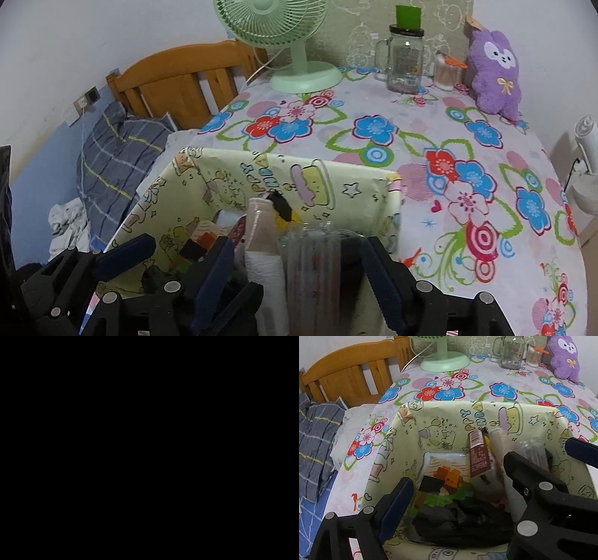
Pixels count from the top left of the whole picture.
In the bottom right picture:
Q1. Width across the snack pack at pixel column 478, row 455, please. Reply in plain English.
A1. The snack pack at pixel column 478, row 455 has a width of 2.4 centimeters.

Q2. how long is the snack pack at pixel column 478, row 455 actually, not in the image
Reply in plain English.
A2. The actual length of the snack pack at pixel column 478, row 455 is close to 8.3 centimeters.

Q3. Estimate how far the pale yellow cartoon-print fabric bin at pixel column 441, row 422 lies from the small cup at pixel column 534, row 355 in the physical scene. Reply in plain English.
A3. A string stretched from the small cup at pixel column 534, row 355 to the pale yellow cartoon-print fabric bin at pixel column 441, row 422 would measure 50.0 centimeters.

